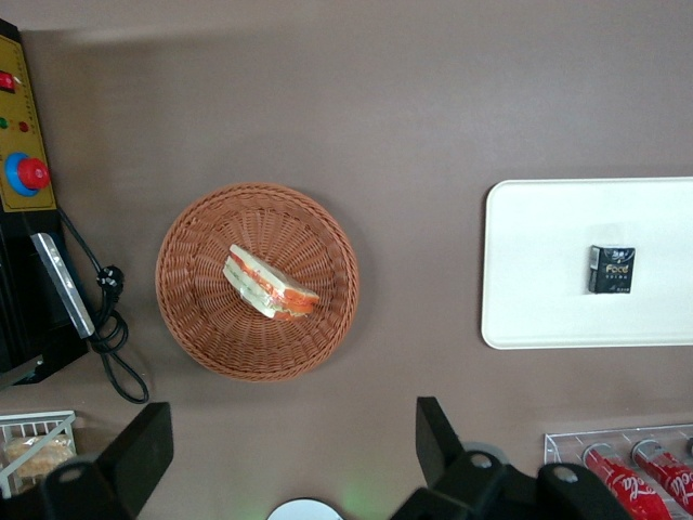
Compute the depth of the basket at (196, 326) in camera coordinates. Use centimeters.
63.6 cm
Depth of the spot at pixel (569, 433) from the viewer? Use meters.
0.704 m
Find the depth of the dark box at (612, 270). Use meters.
0.629 m
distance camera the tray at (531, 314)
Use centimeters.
66.8 cm
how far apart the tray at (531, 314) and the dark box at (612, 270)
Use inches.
5.3 in
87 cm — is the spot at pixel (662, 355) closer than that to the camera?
yep
